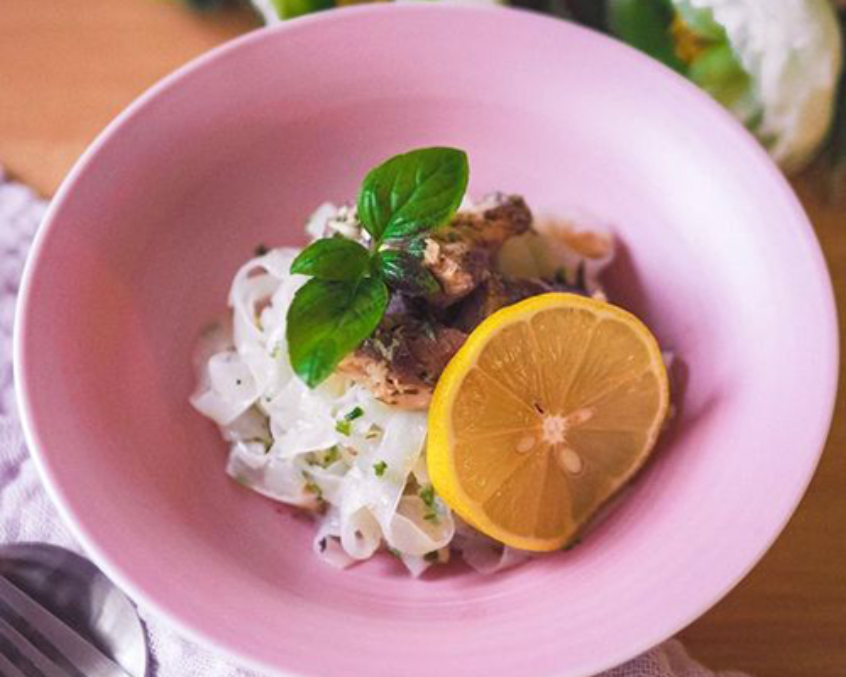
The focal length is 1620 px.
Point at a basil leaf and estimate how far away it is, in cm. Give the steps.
Pixel: (413, 192)
Endpoints: (362, 222), (466, 161)
Apparent size = √((466 − 362)² + (222 − 161)²) = 121 px
Physical size ≈ 2.7 cm
Depth = focal length × physical size ÷ apparent size = 1620 × 2.7 ÷ 121 = 36.1 cm
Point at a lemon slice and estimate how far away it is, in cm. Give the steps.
Pixel: (545, 418)
Endpoints: (467, 520), (623, 310)
Apparent size = √((623 − 467)² + (520 − 310)²) = 262 px
Physical size ≈ 5.8 cm
Depth = focal length × physical size ÷ apparent size = 1620 × 5.8 ÷ 262 = 35.9 cm
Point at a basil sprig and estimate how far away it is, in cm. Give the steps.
Pixel: (376, 264)
Endpoints: (295, 371), (449, 148)
Apparent size = √((449 − 295)² + (371 − 148)²) = 271 px
Physical size ≈ 6.0 cm
Depth = focal length × physical size ÷ apparent size = 1620 × 6.0 ÷ 271 = 35.9 cm
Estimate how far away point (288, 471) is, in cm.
39.3
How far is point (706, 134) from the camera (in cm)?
39.4
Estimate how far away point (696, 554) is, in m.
0.347
